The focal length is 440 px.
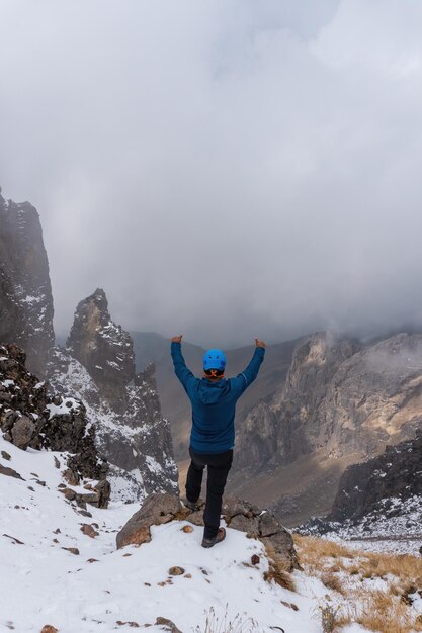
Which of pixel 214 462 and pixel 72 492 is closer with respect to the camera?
pixel 214 462

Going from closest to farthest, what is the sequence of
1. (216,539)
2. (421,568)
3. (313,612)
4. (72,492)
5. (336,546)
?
1. (313,612)
2. (216,539)
3. (421,568)
4. (336,546)
5. (72,492)

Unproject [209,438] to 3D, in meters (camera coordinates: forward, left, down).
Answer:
(7.89, 0.02, 2.17)

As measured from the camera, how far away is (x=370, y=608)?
7.13 meters

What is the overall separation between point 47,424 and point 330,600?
23685 mm

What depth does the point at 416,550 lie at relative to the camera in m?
67.1

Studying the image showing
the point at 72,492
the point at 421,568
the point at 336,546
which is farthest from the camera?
the point at 72,492

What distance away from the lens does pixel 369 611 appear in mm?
6996

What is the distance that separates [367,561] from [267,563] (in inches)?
156

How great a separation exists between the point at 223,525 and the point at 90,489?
34.8ft

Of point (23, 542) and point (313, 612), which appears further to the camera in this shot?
point (23, 542)

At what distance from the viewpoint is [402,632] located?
6203 millimetres

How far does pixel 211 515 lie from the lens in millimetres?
8086

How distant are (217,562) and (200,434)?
2159 millimetres

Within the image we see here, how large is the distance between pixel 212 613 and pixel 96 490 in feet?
43.6

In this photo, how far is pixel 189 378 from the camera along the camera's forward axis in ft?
26.2

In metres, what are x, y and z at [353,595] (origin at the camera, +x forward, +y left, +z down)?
(8.01, -2.57, 5.03)

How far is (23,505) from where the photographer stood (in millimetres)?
11844

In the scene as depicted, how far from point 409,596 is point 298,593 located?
2212mm

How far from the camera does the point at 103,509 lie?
1680 cm

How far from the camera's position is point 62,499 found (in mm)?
14812

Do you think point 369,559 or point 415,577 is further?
point 369,559

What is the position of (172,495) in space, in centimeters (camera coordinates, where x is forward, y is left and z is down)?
(1028, 89, 416)
